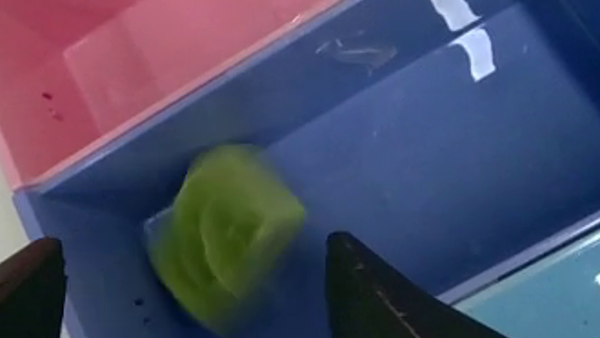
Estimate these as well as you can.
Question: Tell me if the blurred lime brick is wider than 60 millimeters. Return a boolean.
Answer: false

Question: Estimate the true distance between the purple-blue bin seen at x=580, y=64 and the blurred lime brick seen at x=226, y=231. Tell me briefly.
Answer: My estimate is 121 millimeters.

